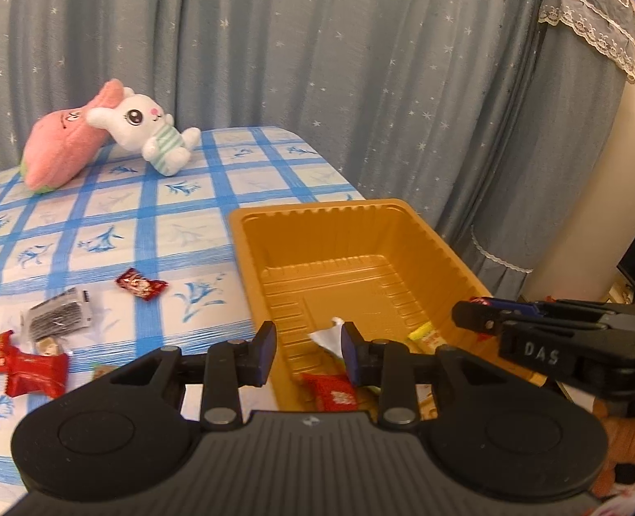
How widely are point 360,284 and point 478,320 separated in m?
0.166

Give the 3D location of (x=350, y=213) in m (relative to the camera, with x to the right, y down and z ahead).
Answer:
(0.036, -0.050, 0.336)

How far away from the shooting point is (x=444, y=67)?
79.2cm

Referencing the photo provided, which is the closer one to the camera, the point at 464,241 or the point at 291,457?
the point at 291,457

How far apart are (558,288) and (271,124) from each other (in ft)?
4.503

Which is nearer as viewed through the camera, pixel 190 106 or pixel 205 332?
pixel 205 332

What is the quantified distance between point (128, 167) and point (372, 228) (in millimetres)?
432

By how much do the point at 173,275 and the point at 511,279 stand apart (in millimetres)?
1299

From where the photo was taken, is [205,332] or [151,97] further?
[151,97]

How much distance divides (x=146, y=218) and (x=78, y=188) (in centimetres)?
18.6

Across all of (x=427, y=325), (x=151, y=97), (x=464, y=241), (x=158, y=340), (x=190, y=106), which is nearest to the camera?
(x=158, y=340)

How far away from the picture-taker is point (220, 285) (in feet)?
0.989

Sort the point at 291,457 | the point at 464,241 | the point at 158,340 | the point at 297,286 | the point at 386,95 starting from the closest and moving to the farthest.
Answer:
1. the point at 291,457
2. the point at 158,340
3. the point at 297,286
4. the point at 386,95
5. the point at 464,241

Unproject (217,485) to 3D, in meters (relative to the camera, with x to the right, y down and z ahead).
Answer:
(-0.017, 0.039, 0.040)

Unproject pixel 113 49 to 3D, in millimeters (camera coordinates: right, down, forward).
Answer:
(-406, -417, 403)

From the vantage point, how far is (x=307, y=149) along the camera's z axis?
1.973ft

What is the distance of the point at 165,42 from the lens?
1.538 feet

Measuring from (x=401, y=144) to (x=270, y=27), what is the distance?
23.42 inches

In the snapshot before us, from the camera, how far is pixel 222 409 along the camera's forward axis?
0.063 meters

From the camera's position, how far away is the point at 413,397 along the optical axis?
0.223 feet

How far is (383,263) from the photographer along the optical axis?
365 mm

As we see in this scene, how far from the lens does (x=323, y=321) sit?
288 millimetres

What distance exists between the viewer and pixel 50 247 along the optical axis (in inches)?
11.13
